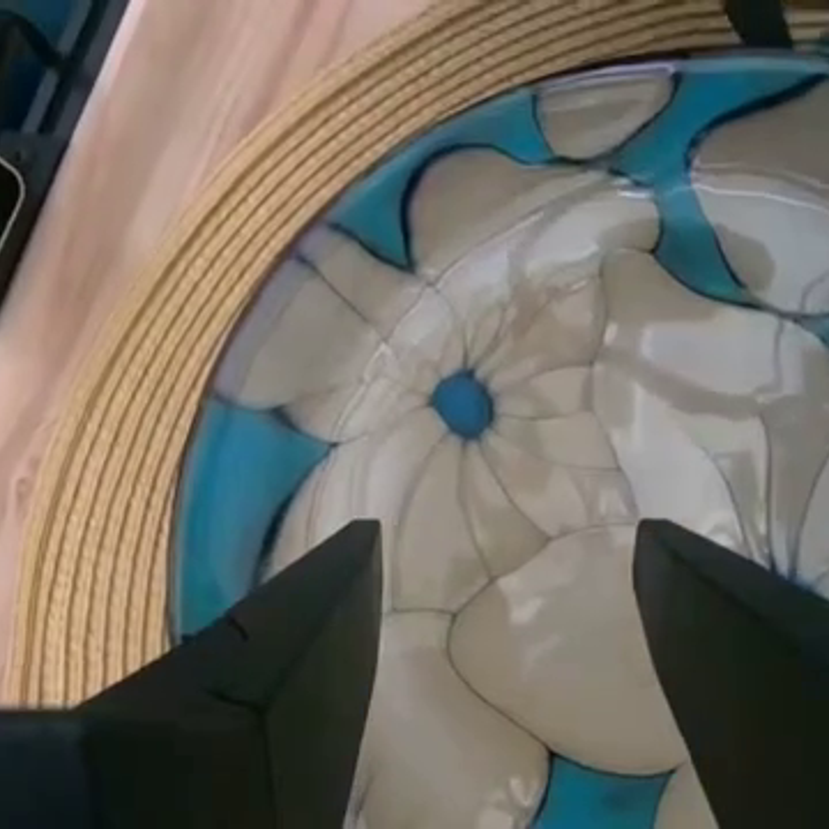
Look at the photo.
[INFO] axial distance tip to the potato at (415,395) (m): Not visible
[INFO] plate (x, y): (480,438)
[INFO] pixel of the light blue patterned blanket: No light blue patterned blanket visible
